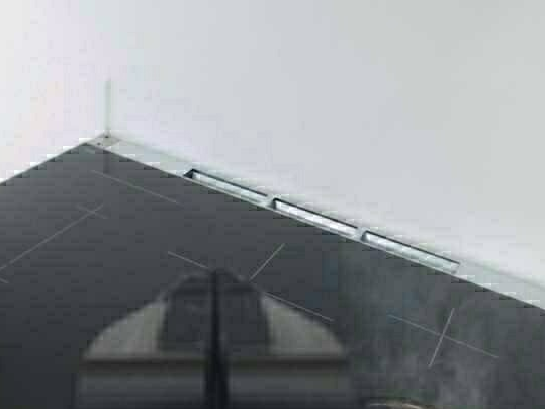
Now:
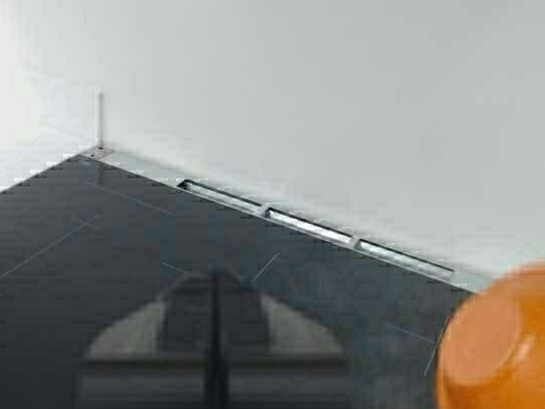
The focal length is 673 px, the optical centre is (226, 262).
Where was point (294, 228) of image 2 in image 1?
[302, 220]
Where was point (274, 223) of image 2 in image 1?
[282, 214]
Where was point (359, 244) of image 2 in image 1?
[365, 236]
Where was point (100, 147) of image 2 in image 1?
[106, 135]
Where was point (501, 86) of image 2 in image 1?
[511, 78]
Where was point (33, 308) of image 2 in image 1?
[40, 295]
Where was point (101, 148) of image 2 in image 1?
[107, 136]
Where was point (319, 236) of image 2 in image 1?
[327, 228]
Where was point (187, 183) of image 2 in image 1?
[194, 173]
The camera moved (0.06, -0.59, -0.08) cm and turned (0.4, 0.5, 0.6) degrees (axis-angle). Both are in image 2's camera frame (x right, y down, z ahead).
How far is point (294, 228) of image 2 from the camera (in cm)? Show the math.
Match in image 1: (302, 220)
Lens distortion: small
Without the rotation = (302, 220) rotated by (-0.4, -0.5, -0.6) degrees = (296, 224)
Disparity in y = 224 − 228 = -4 px, too small to triangulate
Estimated depth ≈ 92.0 cm
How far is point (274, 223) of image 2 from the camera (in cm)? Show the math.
Match in image 1: (282, 214)
Lens distortion: small
Without the rotation = (282, 214) rotated by (-0.4, -0.5, -0.6) degrees = (276, 218)
Disparity in y = 218 − 223 = -5 px, too small to triangulate
Estimated depth ≈ 92.6 cm
